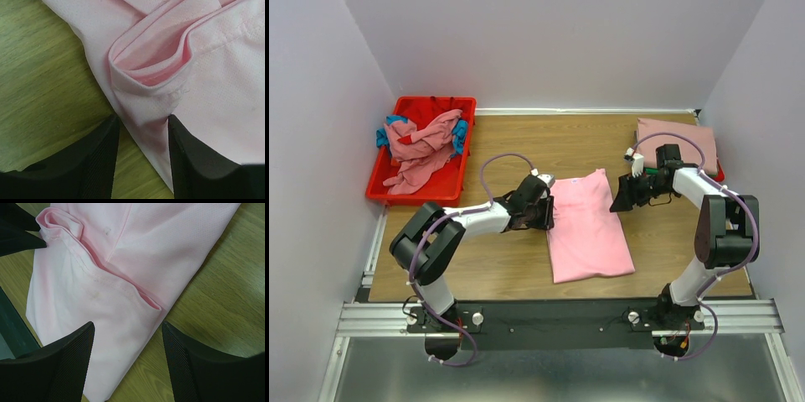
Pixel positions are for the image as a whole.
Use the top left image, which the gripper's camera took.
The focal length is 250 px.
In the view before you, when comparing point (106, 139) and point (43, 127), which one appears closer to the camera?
point (106, 139)

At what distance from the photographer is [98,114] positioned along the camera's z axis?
0.155m

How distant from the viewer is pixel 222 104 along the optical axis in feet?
0.521

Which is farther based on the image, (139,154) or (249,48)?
(139,154)

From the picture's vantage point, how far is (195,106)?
0.156 meters

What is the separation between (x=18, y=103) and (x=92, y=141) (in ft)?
0.203

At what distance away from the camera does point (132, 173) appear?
0.174 m

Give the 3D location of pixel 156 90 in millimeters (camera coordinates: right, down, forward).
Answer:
(13, -5, 130)

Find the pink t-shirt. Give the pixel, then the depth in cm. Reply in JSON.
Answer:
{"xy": [253, 60], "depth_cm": 14.9}

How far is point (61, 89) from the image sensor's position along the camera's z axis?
0.476 feet

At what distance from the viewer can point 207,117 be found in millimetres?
161

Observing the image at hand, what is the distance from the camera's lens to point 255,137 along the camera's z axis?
0.575 ft

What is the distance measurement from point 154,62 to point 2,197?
110 mm

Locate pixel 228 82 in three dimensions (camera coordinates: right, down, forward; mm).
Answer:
(61, -11, 153)

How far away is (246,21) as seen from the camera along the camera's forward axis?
0.458ft

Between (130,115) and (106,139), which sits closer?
(106,139)

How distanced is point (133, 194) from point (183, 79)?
0.306ft

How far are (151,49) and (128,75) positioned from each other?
21 mm
